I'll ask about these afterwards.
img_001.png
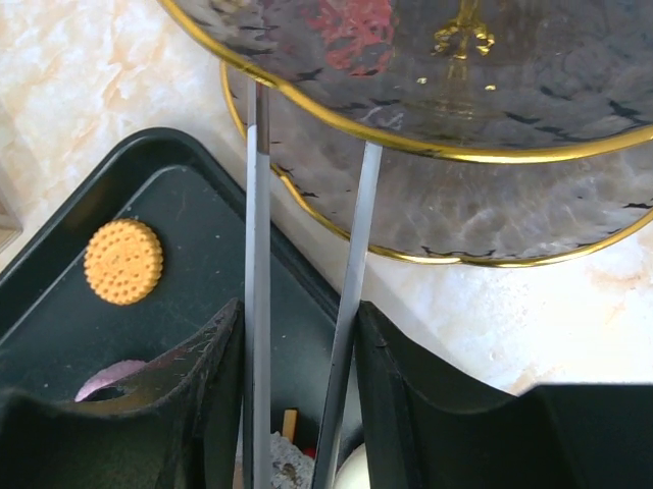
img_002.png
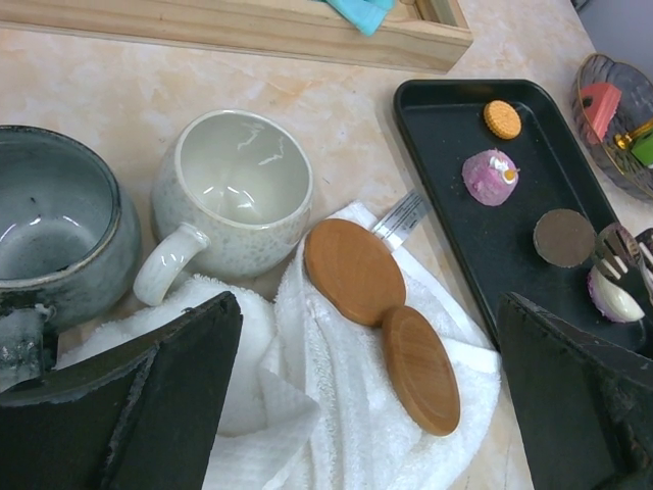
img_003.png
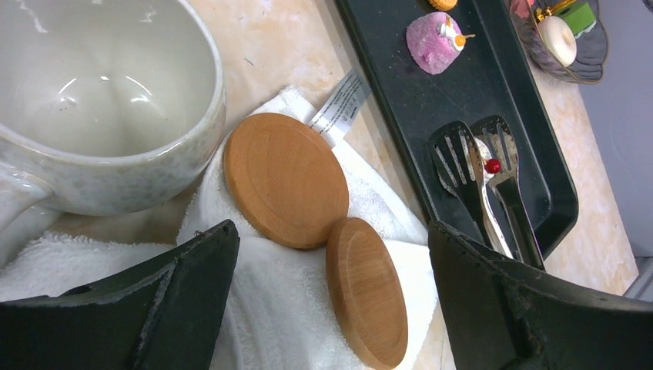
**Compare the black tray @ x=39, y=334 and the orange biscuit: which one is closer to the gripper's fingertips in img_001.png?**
the orange biscuit

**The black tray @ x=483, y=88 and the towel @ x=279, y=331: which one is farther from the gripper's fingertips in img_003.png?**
the black tray

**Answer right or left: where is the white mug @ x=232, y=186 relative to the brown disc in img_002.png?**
left

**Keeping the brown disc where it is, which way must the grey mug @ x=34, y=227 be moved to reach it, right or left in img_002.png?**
right

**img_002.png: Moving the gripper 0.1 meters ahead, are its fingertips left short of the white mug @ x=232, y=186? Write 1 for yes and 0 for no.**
1

